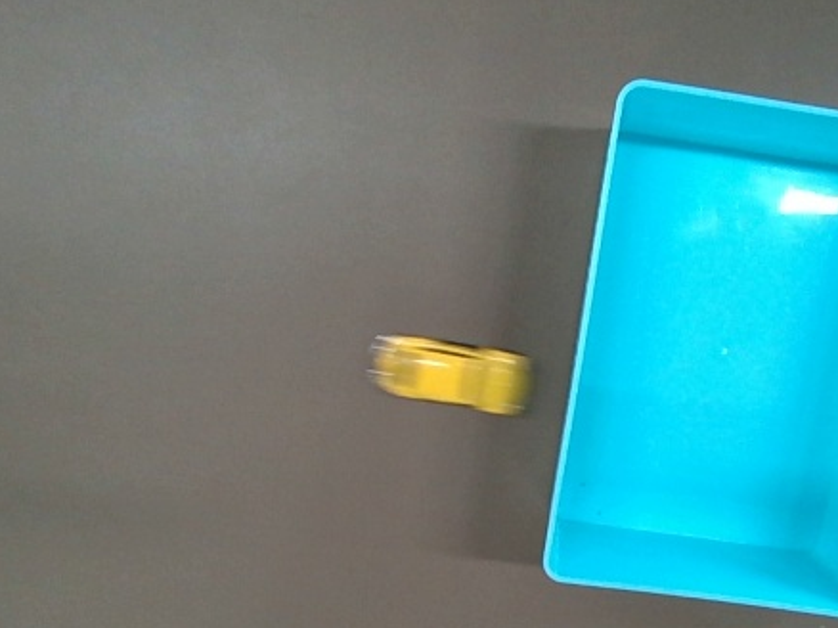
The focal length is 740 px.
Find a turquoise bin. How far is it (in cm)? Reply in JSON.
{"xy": [758, 364], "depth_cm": 57.4}
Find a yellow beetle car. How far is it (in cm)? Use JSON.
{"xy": [452, 374], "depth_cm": 54.6}
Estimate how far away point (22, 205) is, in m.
0.545
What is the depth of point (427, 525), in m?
0.599
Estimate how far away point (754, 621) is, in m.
0.617
